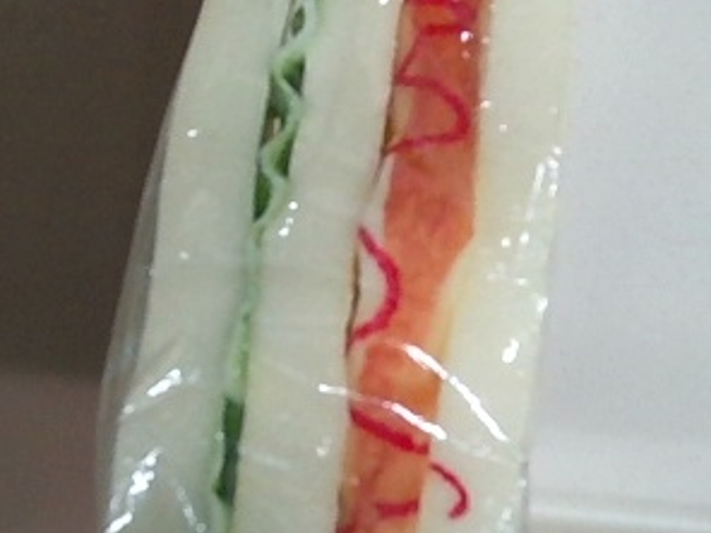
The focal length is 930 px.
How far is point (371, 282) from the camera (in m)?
0.117
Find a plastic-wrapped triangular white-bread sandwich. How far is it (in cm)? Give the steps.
Location: (337, 298)
Edges: (120, 324), (533, 364)
Apparent size = sqrt((533 - 120)^2 + (364 - 324)^2) = 415 px
Real size: about 5.3 cm
Distance = focal length * real size / apparent size = 930 * 5.3 / 415 = 11.9 cm
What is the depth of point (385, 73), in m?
0.127
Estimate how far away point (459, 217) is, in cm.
12.1
